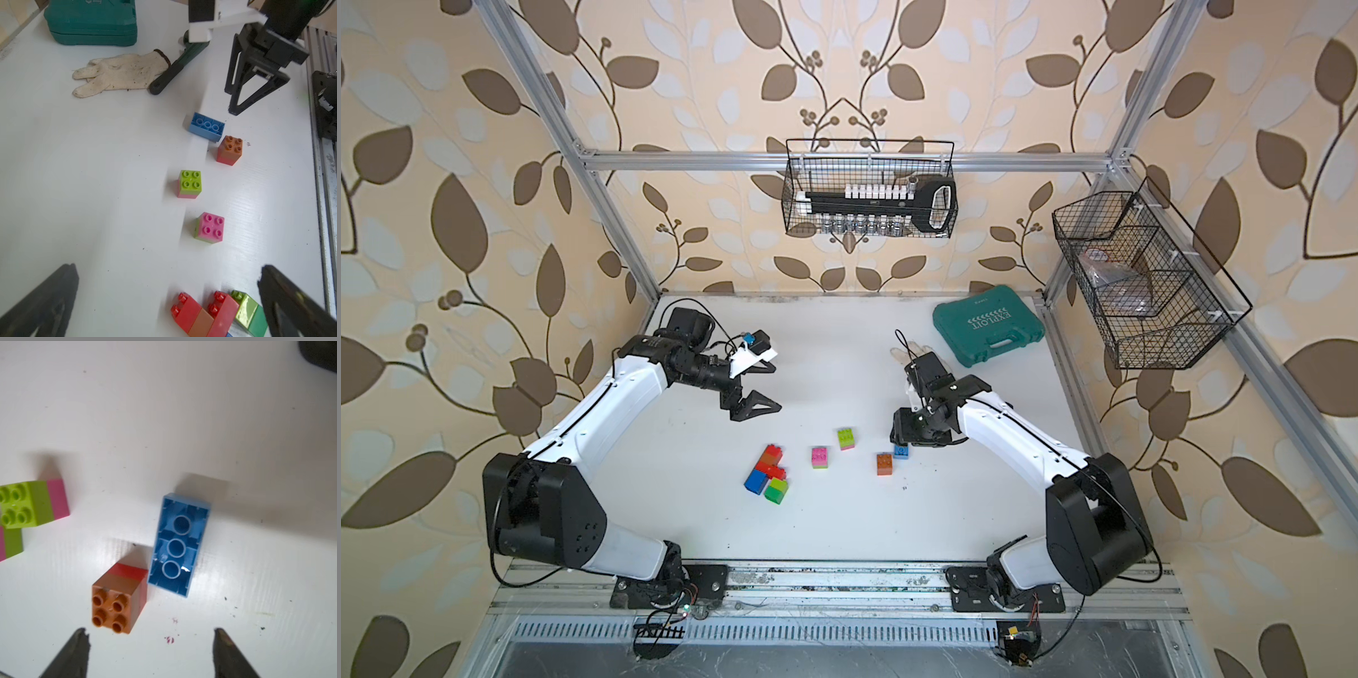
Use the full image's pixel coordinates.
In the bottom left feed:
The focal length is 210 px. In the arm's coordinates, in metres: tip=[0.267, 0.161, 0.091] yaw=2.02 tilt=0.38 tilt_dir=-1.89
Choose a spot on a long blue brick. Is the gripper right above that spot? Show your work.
Long blue brick: at (179, 545)
Where the gripper would land: (173, 585)
Error right in the image: about 0.004 m
Error up in the image: about 0.028 m
Image right, in the arm's axes = (cos(yaw), sin(yaw)) = (cos(2.02), sin(2.02)) = (-0.434, 0.901)
Image up, in the arm's axes = (-sin(yaw), cos(yaw)) = (-0.901, -0.434)
Move = error right * image right + error up * image up = 0.004 * (-0.434, 0.901) + 0.028 * (-0.901, -0.434) = (-0.027, -0.009) m
Goal = tip + move = (0.267, 0.161) + (-0.027, -0.009) = (0.240, 0.152) m
Length of the move = sqrt((-0.027)^2 + (-0.009)^2) = 0.028 m
Lined up (within 0.02 m)? 0.028 >= 0.02, so no
